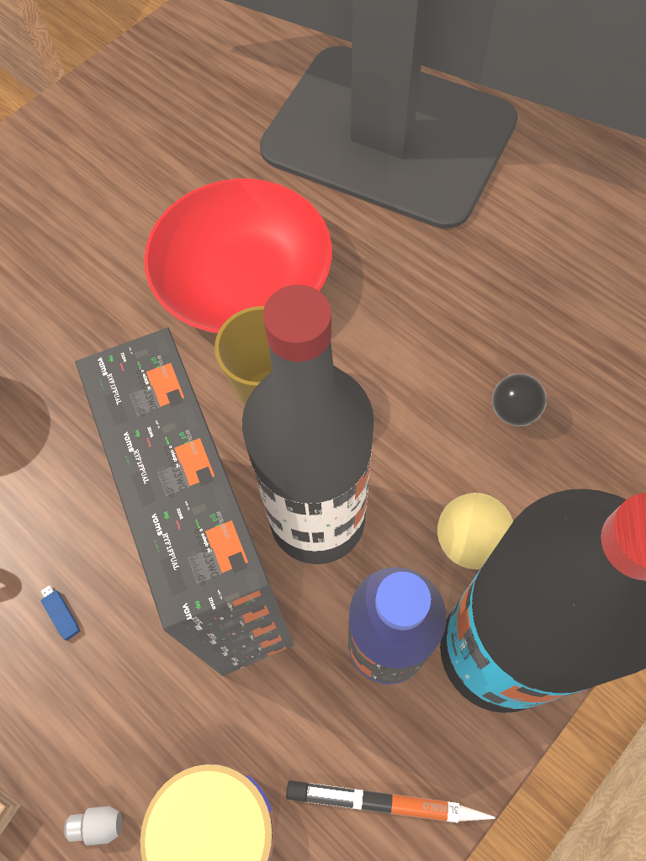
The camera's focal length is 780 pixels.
z offset pixel <49, 477> from the bottle located at <553, 604>	30.5 centimeters.
the ball located at <472, 528> distance to camera	55.4 centimeters.
camera-to-plug located at <59, 613> distance	58.5 centimeters.
deeper of pixel <479, 546> and pixel <476, 147>	Pixel <476, 147>.
distance from camera to pixel <513, 565>	35.4 centimeters.
range pixel <436, 376> to the bottle located at <553, 604>	35.5 centimeters.
